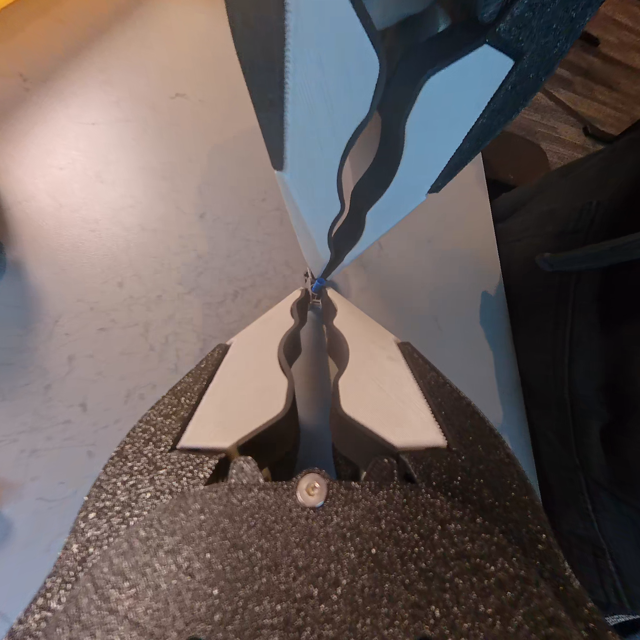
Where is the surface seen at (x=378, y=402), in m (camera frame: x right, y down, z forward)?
(0.016, 0.023, 0.075)

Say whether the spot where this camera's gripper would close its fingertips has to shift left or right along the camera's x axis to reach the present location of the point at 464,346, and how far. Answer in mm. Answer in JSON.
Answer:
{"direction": "right", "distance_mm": 99}

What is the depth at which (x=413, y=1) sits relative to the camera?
7.9 cm

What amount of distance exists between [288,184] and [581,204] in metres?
0.205

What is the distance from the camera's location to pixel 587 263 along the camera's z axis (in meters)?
0.147

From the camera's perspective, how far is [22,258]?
13.2 centimetres

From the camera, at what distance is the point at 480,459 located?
62 millimetres

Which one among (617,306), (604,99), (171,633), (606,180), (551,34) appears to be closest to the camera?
(171,633)

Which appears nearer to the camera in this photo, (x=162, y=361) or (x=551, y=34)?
(x=551, y=34)

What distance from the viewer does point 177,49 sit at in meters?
0.196

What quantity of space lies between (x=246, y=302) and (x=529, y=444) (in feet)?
0.659

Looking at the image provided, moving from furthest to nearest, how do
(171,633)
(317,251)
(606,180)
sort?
(606,180), (317,251), (171,633)

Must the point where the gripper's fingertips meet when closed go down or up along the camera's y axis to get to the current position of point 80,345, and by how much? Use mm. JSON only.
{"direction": "down", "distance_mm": 26}

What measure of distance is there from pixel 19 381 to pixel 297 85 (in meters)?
0.162

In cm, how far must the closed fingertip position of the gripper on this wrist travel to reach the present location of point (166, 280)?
8.5

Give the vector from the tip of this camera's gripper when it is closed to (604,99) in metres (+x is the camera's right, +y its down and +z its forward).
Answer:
(2.122, -1.631, 1.847)

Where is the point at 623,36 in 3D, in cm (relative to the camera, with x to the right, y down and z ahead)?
(270.8, -252.9, 239.3)

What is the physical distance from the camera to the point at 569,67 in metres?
2.004

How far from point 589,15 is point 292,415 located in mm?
128

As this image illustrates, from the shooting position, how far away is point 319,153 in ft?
0.282

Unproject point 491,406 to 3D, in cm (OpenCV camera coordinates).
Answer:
(11.2, 5.7, 17.5)

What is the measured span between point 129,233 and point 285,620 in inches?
6.92

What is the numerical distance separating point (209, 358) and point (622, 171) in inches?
10.07

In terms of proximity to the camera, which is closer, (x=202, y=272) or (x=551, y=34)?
(x=551, y=34)

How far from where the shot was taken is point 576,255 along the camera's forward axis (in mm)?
150

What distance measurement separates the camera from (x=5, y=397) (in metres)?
0.116

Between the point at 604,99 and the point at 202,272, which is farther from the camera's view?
the point at 604,99
